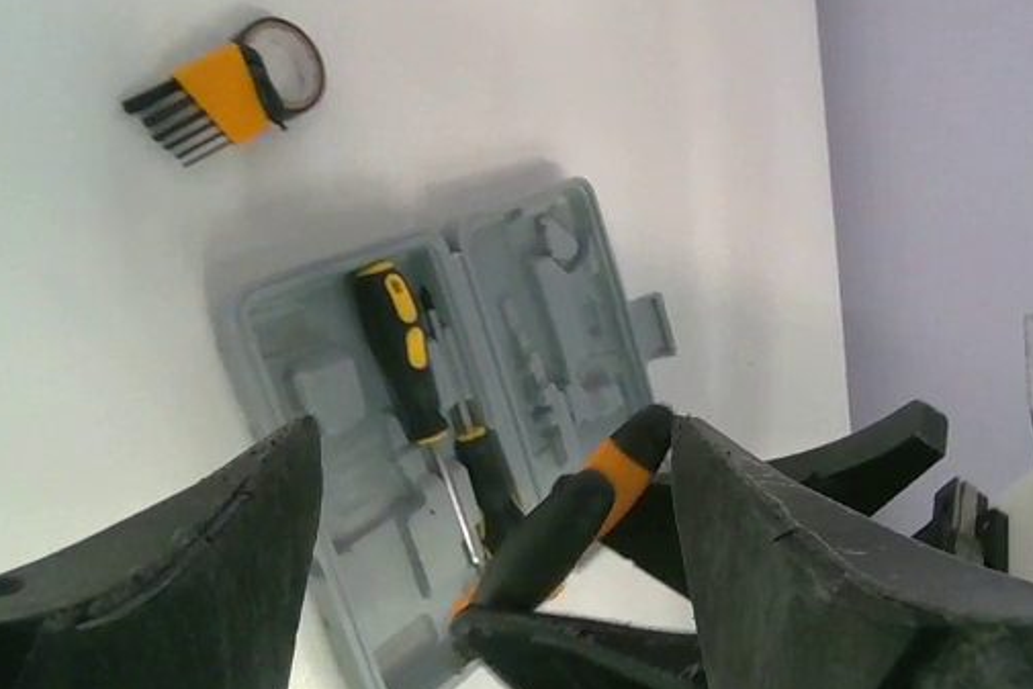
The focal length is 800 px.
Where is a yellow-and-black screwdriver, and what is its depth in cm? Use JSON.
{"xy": [389, 313], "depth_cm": 35.0}
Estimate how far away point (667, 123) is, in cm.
58.7
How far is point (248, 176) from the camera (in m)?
0.34
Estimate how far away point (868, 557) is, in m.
0.08
